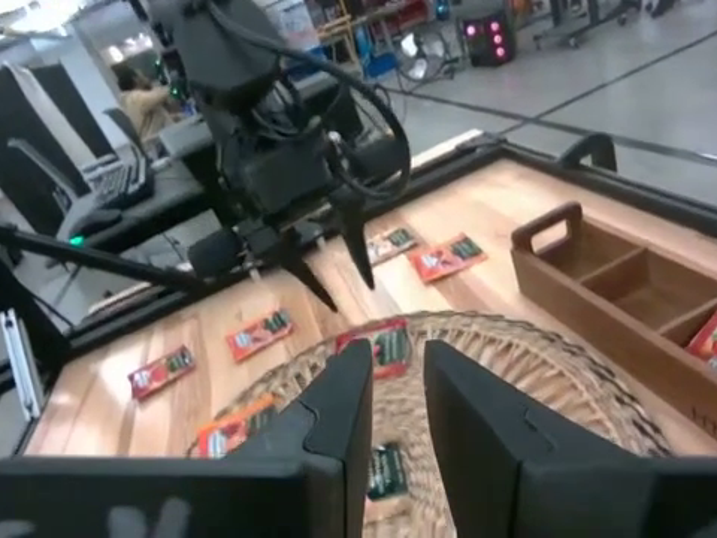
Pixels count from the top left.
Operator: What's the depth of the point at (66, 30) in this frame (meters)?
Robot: 3.965 m
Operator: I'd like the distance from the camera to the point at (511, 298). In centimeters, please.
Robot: 46.3 cm
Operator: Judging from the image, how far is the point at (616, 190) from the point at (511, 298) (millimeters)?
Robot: 191 mm
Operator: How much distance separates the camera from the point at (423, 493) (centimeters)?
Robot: 31.8 cm
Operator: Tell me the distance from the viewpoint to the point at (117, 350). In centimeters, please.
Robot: 66.5 cm
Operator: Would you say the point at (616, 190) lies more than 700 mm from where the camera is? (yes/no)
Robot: no
